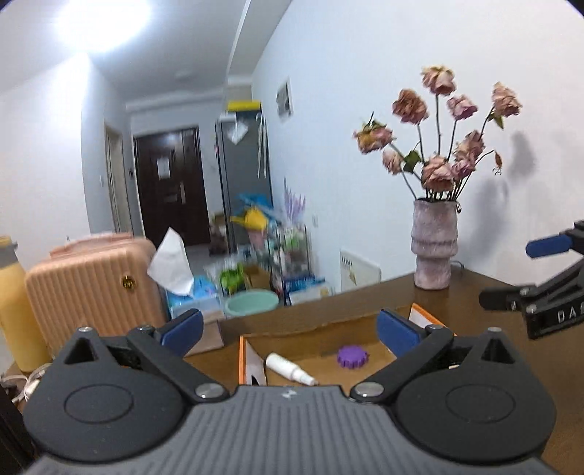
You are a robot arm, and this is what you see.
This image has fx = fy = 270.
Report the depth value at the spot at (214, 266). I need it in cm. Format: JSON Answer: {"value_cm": 273.9}
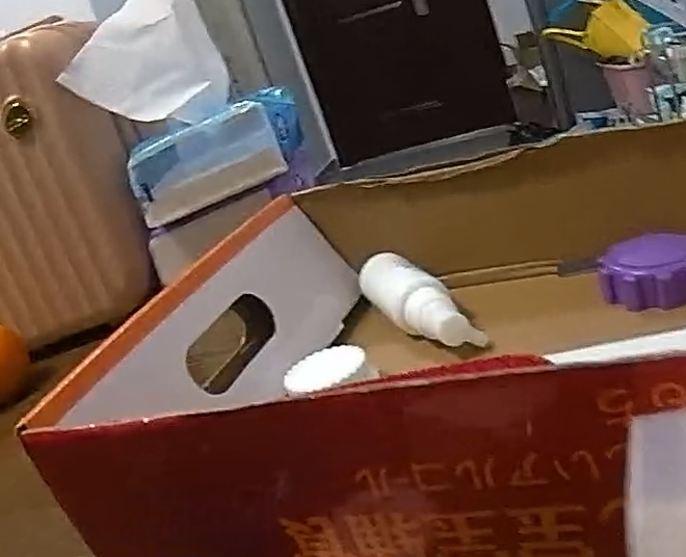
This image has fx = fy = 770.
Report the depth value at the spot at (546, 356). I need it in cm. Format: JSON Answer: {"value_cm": 30.2}
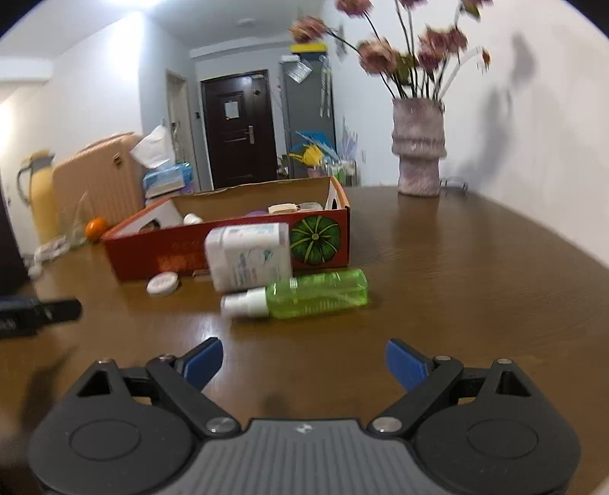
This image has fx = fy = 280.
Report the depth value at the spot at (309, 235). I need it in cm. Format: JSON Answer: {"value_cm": 30.7}
